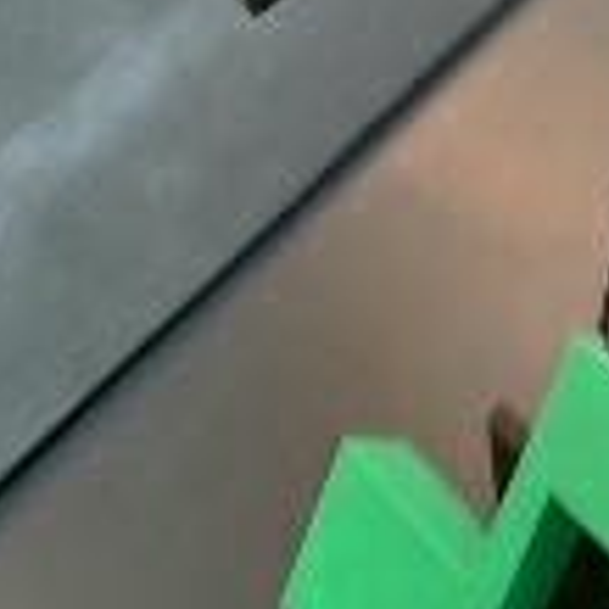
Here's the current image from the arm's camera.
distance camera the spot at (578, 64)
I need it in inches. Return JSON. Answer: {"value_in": 15}
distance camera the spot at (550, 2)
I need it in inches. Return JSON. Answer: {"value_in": 16}
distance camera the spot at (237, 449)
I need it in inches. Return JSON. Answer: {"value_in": 13}
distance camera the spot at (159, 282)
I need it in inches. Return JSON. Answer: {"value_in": 14}
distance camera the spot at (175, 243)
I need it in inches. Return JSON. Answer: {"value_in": 15}
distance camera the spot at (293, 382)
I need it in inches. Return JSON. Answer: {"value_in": 13}
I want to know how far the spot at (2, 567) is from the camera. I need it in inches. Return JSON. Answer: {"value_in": 13}
